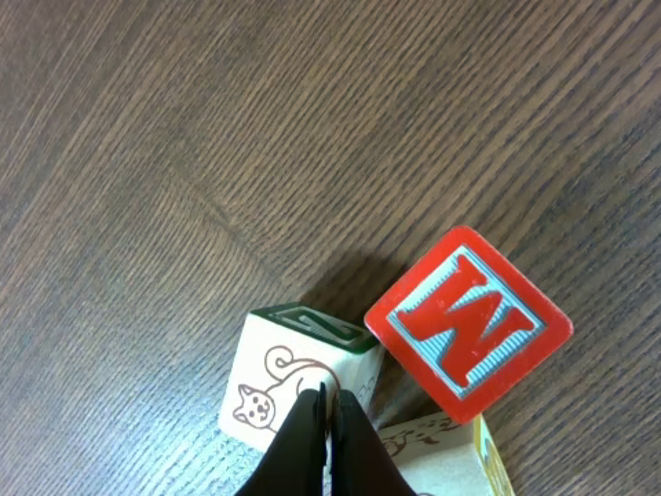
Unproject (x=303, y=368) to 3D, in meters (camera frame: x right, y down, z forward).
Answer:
(-0.006, 0.027, 0.100)

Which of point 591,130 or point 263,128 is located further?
point 263,128

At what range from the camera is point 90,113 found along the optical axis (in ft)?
0.542

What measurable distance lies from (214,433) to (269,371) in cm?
5.7

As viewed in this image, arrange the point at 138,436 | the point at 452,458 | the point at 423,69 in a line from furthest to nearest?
1. the point at 138,436
2. the point at 423,69
3. the point at 452,458

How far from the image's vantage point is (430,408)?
0.122 metres

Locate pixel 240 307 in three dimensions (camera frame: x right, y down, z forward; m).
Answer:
(-0.029, 0.019, 0.142)

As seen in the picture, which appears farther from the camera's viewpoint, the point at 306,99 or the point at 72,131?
the point at 72,131

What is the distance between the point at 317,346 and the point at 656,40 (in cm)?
10.8

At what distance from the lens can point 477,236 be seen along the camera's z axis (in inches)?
3.53

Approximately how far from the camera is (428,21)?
124mm

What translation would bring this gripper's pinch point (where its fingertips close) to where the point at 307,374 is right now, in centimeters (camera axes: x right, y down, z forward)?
(-0.4, -0.7, 0.5)

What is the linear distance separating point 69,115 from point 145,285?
0.244ft

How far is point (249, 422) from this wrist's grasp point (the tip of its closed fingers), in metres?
0.022

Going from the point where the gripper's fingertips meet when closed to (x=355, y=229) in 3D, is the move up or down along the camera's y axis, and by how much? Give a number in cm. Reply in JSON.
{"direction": "up", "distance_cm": 4.0}

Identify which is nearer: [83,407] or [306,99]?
[306,99]

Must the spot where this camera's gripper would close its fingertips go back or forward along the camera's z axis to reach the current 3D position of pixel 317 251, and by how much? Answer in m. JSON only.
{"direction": "forward", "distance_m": 0.039}

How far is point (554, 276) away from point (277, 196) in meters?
0.080

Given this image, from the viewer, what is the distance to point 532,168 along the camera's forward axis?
11.4cm

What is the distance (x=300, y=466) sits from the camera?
62 millimetres

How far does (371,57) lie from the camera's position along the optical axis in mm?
129

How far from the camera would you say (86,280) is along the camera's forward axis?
0.538 feet

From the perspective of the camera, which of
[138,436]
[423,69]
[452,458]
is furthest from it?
[138,436]

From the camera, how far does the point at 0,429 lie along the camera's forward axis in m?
0.178

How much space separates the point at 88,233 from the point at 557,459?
0.166 metres

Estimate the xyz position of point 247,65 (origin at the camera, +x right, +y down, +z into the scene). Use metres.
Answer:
(-0.027, -0.059, 0.143)

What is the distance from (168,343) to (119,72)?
0.326 ft
